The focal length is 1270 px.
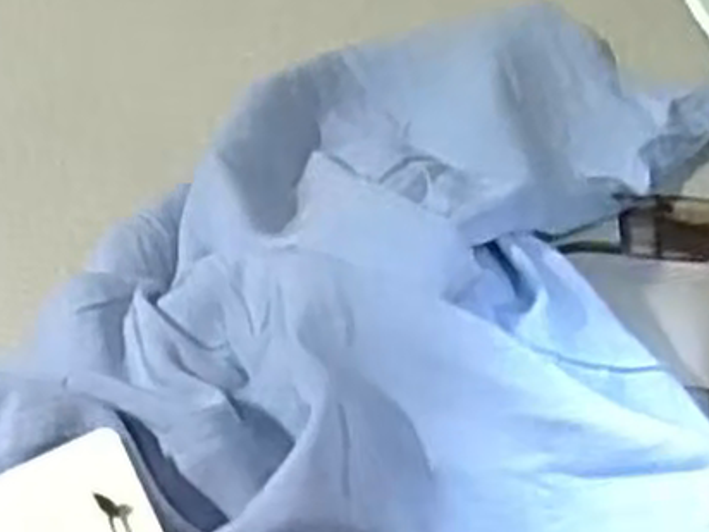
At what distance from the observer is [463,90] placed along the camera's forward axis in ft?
1.709

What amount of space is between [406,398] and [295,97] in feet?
0.596

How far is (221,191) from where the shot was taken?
1.441 feet

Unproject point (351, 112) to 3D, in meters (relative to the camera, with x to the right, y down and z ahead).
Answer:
(-0.002, -0.062, 0.518)

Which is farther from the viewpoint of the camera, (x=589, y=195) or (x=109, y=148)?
(x=109, y=148)

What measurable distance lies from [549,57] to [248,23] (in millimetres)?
132

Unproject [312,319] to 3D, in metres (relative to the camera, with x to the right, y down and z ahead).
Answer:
(-0.012, 0.015, 0.355)

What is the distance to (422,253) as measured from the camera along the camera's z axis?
1.204 feet

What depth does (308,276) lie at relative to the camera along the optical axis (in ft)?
1.196

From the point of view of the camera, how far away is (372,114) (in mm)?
518

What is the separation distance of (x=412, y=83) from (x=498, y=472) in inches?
8.15

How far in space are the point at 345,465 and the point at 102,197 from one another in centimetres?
19.7

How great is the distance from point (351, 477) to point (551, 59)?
26.3 centimetres

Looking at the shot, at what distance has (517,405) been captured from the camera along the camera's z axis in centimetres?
36.4

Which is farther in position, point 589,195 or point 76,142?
point 76,142

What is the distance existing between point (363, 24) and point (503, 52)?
0.237ft

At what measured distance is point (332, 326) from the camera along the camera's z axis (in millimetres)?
357

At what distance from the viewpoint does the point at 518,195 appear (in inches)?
16.65

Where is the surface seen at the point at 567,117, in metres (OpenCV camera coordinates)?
(0.084, -0.059, 0.530)

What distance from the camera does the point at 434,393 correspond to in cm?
36.0
